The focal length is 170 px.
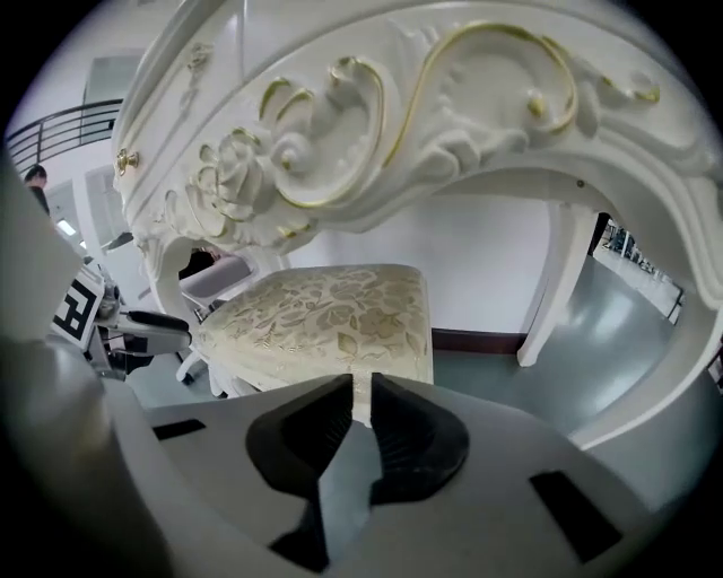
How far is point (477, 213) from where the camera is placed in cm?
36.3

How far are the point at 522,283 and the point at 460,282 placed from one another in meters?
0.211

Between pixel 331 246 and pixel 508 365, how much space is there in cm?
82.5

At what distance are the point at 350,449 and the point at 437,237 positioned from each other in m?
0.695

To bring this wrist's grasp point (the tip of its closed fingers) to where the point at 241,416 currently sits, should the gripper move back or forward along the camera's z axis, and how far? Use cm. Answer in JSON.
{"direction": "back", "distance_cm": 5.5}

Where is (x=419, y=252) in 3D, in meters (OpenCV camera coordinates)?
(0.170, -0.117, 0.491)

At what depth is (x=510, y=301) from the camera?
1.571 ft

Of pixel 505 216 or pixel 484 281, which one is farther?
pixel 484 281

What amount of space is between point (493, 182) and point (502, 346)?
0.611 m

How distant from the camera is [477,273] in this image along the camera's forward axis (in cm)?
46.9

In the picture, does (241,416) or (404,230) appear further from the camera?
(404,230)

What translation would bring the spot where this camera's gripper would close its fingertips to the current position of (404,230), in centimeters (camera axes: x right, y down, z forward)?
(12.7, -22.5, 35.7)

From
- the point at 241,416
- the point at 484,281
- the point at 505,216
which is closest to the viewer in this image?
the point at 241,416

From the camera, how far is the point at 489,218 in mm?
358

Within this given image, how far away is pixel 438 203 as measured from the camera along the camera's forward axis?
381 mm

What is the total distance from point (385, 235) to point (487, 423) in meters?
0.494

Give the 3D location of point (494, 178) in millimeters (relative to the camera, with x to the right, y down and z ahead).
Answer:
(312, -268, 303)

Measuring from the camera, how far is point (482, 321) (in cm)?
56.7

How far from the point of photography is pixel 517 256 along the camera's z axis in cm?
38.3

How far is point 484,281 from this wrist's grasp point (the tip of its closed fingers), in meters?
0.544

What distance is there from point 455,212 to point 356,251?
31.7 cm

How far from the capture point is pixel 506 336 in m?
0.555

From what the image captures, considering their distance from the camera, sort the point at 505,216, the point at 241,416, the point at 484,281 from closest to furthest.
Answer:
the point at 241,416, the point at 505,216, the point at 484,281

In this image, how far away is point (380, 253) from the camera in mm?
534

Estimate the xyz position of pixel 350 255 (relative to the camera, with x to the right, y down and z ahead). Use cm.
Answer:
(-4.1, -12.1, 57.2)
